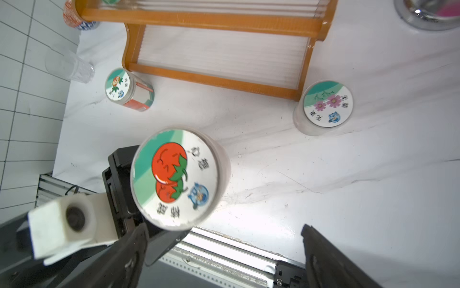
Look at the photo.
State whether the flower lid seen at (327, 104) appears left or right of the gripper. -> right
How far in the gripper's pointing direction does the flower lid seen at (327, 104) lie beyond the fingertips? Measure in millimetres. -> 214 mm
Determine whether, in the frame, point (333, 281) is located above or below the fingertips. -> below
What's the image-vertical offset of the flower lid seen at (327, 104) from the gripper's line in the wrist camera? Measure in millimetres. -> up: 21 mm
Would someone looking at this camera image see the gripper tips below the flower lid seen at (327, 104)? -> yes
